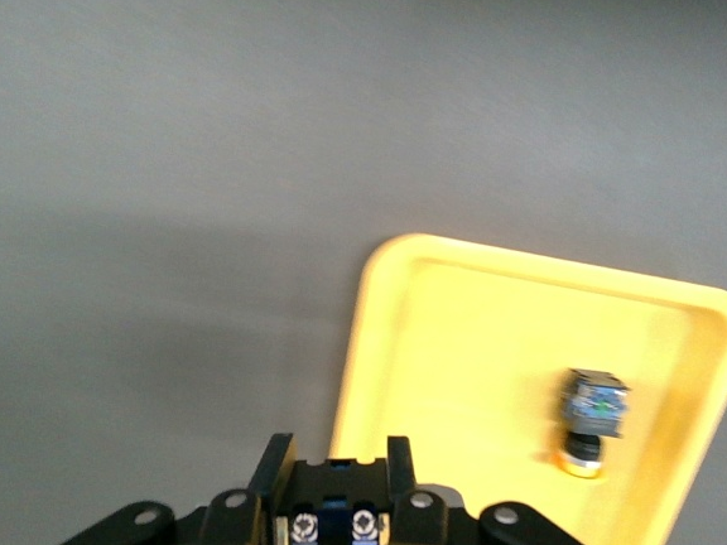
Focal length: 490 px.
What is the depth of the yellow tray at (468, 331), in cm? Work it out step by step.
Physical size ≈ 27.4 cm
Opposite edges: (357, 304), (707, 447)
Apparent size = √((707 - 357)² + (447 - 304)²) = 378 px
Depth = focal length · physical size / apparent size = 490 · 27.4 / 378 = 35.5 cm
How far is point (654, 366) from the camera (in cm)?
36.4
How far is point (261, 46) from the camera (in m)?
0.314
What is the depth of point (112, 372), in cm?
38.7
